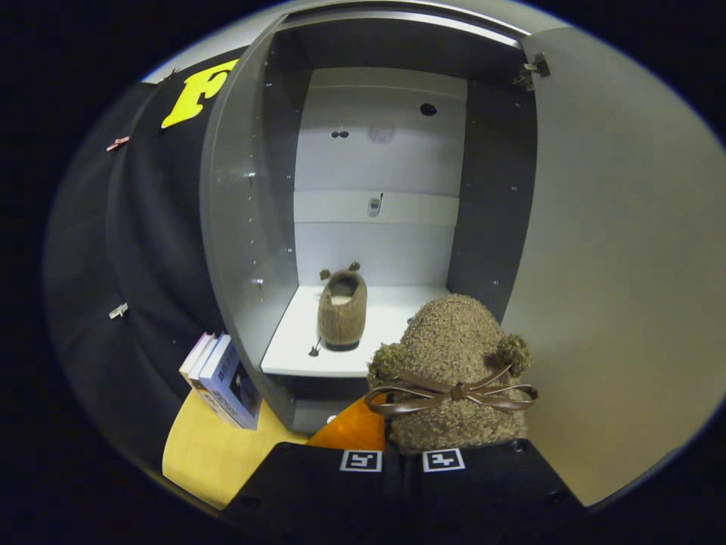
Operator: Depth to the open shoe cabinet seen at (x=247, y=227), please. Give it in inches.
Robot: Approximately 10.4 in.
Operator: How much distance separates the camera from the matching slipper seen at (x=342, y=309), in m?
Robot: The depth is 0.317 m.
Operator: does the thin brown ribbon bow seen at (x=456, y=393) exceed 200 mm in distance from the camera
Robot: no
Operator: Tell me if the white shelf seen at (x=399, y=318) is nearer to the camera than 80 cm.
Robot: yes
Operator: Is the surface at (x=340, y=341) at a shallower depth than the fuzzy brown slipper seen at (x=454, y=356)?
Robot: no
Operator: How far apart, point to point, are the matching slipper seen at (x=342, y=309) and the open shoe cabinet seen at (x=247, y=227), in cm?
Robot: Close to 16.6 cm.
